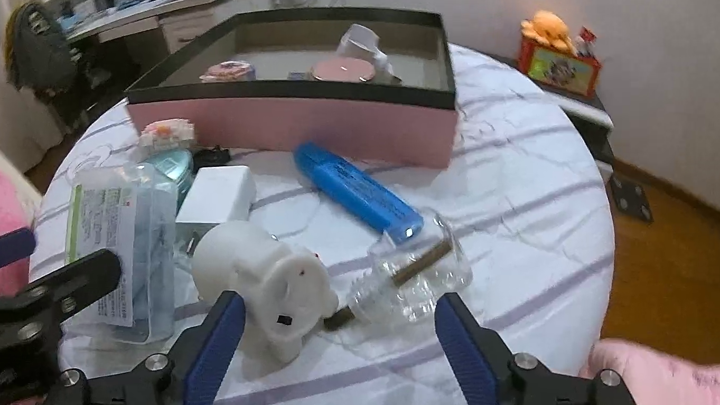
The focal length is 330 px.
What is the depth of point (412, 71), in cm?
32.5
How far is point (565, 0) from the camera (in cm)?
86.1
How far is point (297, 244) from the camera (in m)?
0.183
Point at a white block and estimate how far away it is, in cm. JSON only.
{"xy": [218, 196], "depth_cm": 18.8}
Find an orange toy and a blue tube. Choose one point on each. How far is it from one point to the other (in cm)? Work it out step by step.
Orange toy: at (548, 28), depth ~ 84.2 cm
Blue tube: at (358, 196), depth ~ 19.0 cm
Offset in the image plane ~ 99.3 cm
Depth offset = 84.2 - 19.0 = 65.2 cm
Total distance = sqrt(offset in the image plane**2 + depth offset**2) = sqrt(99.3**2 + 65.2**2) = 118.8 cm
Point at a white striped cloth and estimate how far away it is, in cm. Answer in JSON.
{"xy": [527, 190], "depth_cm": 19.9}
